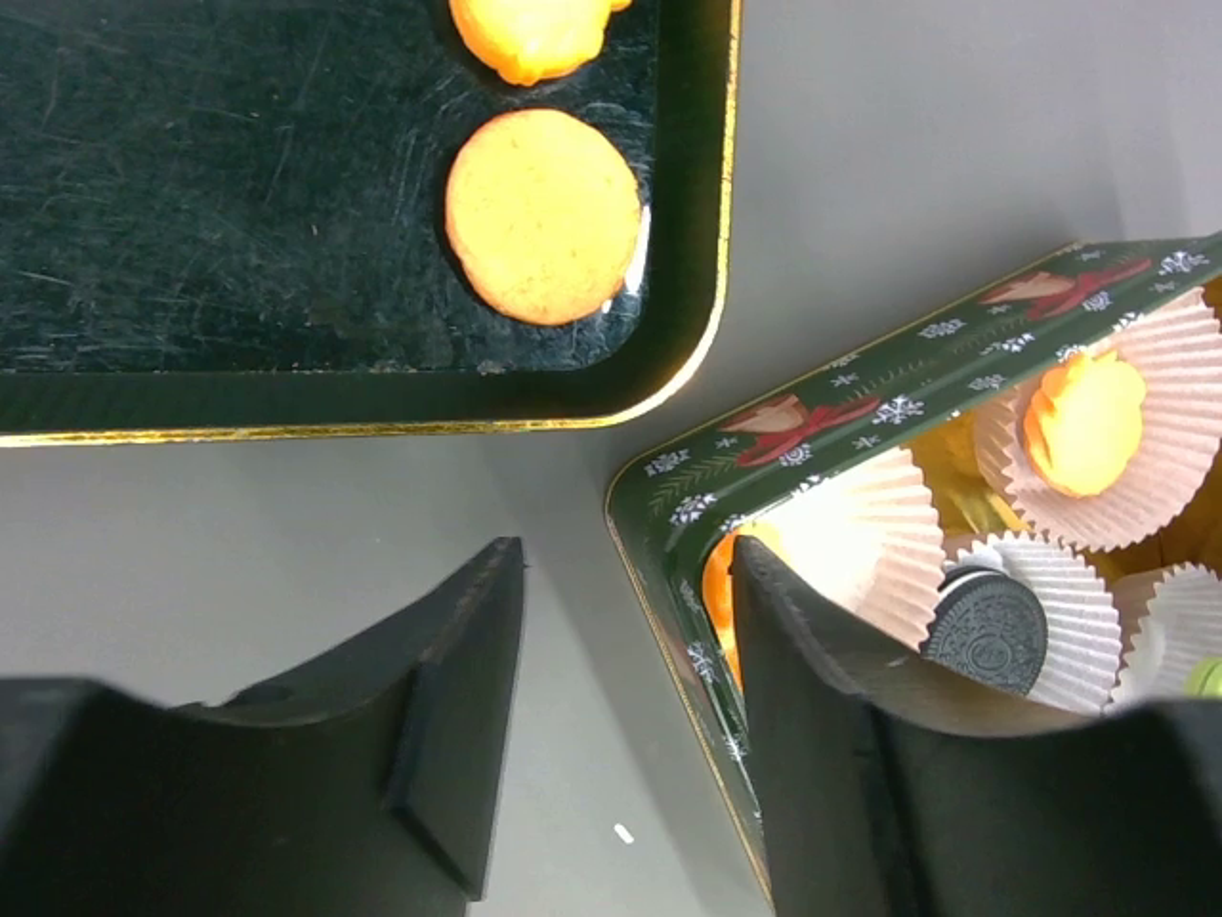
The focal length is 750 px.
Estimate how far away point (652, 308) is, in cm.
17.3
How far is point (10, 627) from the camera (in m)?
0.15
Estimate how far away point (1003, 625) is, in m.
0.21
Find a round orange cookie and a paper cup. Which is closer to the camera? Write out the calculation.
Round orange cookie: at (541, 191), depth ≈ 15.5 cm
Paper cup: at (1173, 344), depth ≈ 20.6 cm
Comparison: 15.5 < 20.6
Closer to the camera: round orange cookie
